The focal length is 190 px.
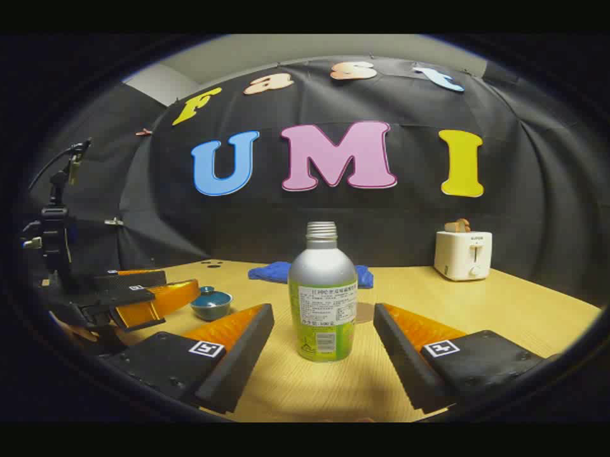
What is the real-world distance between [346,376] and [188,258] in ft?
2.713

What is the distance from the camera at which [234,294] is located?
0.401 m

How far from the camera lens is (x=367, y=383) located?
0.120 metres

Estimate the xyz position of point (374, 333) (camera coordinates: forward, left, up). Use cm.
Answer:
(22.8, -9.9, -17.4)

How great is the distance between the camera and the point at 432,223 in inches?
21.77

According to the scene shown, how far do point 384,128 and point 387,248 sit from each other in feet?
1.563

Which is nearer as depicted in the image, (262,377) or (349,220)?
(262,377)

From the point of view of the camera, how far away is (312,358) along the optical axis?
171mm

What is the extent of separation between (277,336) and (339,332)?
4.65 inches

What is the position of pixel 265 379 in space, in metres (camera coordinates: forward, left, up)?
(0.135, 0.049, -0.178)

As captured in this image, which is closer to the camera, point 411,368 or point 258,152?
point 411,368

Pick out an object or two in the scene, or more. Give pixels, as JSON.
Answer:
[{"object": "uncapped water bottle", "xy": [323, 299]}]

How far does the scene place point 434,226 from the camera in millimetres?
553

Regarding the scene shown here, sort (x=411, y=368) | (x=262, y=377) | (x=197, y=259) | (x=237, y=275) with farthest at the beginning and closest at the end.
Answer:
(x=197, y=259)
(x=237, y=275)
(x=262, y=377)
(x=411, y=368)

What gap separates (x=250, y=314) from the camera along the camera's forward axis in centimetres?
12.2

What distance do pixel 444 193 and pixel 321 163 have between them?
438 millimetres

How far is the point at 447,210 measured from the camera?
527mm

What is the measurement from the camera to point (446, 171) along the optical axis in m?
0.496
